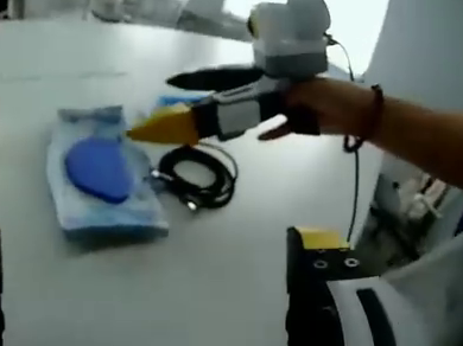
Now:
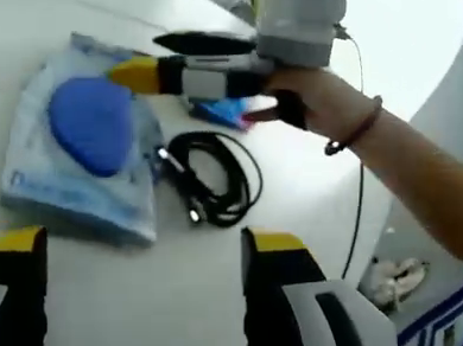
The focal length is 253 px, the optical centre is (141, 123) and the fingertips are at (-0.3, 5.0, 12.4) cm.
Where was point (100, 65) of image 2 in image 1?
[88, 127]
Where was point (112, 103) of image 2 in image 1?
[108, 151]
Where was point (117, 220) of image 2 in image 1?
[140, 222]
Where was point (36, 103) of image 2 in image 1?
[57, 170]
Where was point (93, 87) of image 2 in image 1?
[90, 144]
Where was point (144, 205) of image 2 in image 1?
[155, 210]
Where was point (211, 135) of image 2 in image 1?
[187, 148]
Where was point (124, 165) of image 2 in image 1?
[131, 190]
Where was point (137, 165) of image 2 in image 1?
[141, 187]
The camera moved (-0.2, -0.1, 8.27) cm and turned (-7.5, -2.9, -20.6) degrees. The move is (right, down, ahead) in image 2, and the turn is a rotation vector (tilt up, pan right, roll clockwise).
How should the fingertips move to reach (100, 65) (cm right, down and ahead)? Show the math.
Same point in image 1: (88, 127)
Lens distortion: small
Without the rotation = (88, 127) rotated by (7.5, 2.9, 20.6) degrees = (108, 78)
Disparity in y = 78 - 65 = 13 px
Pixels from centre = 78 - 123 = -45 px
Depth = (focal length * move down - pixels from centre * move ahead) / disparity = (253 * (-0.1) - (-45) * 8.27) / 13 = (-25.3 - (-372.15)) / 13 = 346.85 / 13 = 26.7 cm
Right of the camera ≈ -4.5 cm
Down from the camera ≈ -6.3 cm
Offset = (right, down, depth) - fingertips = (-4.5, -6.3, 26.7) - (-0.3, 5.0, 12.4) = (-4.2, -11.3, 14.3) cm
Would closing now pinch that exact spot? no
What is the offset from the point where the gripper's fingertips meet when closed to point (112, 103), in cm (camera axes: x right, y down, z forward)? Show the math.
Same point in image 1: (108, 151)
Lens distortion: small
Without the rotation = (108, 151) rotated by (7.5, 2.9, 20.6) degrees = (119, 107)
Disparity in x = 119 - 112 = 7 px, too small to triangulate
Depth ≈ 22.8 cm
Right of the camera = (x - centre x) * depth / focal length = (112 - 141) * 22.8 / 253 = -2.6 cm
Down from the camera = (y - centre y) * depth / focal length = (103 - 123) * 22.8 / 253 = -1.8 cm
Offset = (right, down, depth) - fingertips = (-2.6, -1.8, 22.8) - (-0.3, 5.0, 12.4) = (-2.3, -6.8, 10.4) cm
Would closing now pinch that exact spot? no
